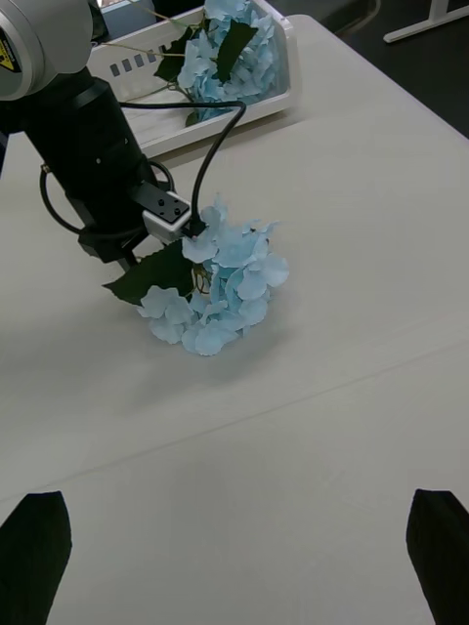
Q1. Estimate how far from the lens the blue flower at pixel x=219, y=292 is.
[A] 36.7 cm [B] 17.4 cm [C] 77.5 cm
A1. A

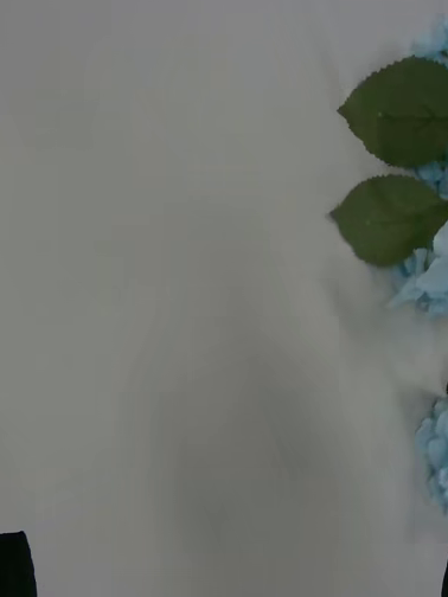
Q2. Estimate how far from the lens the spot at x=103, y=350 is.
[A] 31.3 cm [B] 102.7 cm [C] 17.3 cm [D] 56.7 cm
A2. A

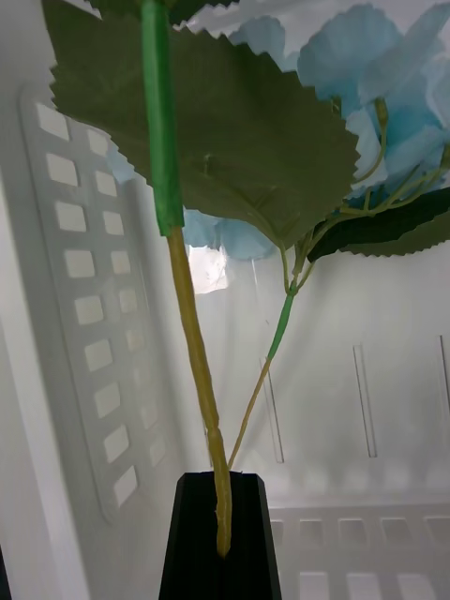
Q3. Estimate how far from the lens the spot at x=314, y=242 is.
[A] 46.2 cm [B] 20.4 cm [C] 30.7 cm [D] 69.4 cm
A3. B

